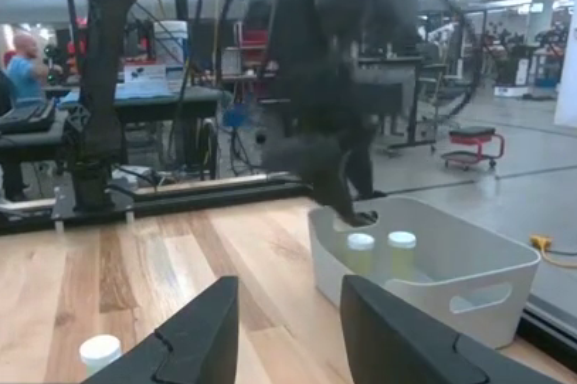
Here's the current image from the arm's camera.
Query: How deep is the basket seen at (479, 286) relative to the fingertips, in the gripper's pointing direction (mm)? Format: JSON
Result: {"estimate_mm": 215}
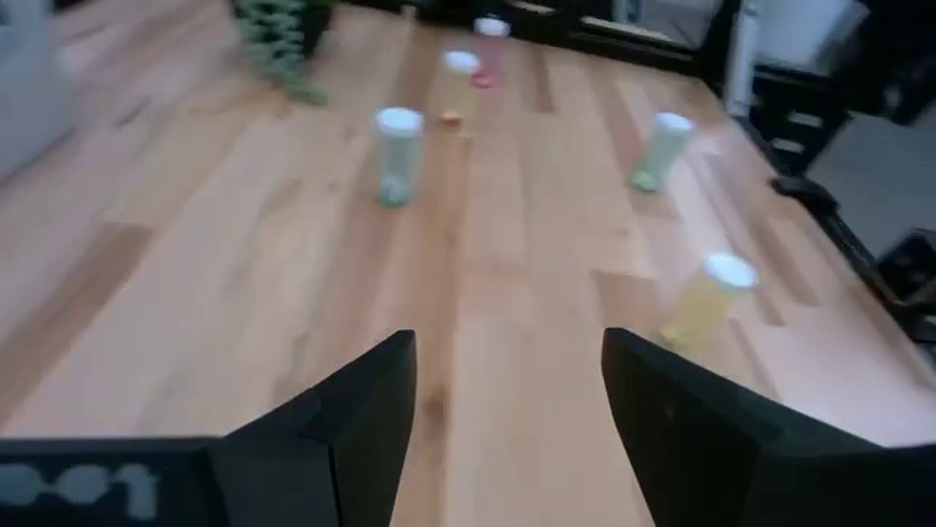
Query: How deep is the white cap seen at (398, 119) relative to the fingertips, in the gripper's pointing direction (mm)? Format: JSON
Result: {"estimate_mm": 210}
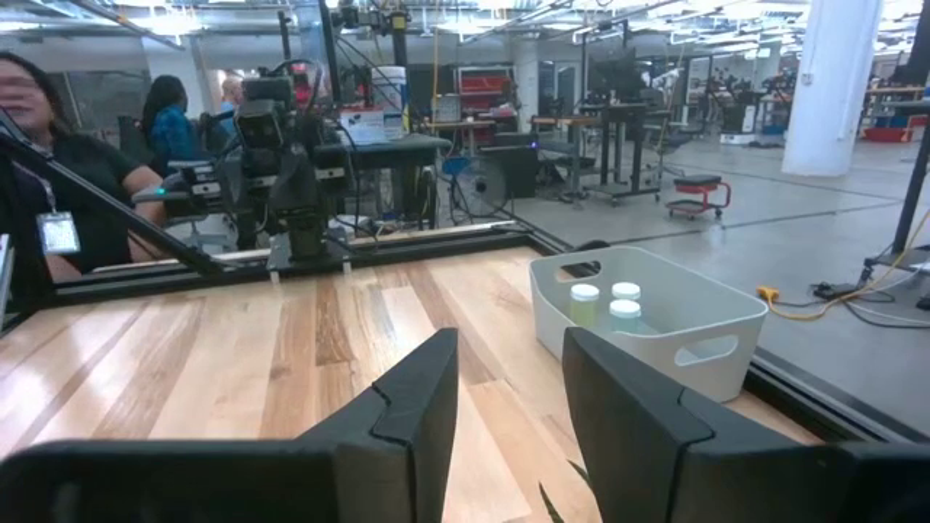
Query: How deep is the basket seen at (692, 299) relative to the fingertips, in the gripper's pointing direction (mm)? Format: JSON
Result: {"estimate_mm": 322}
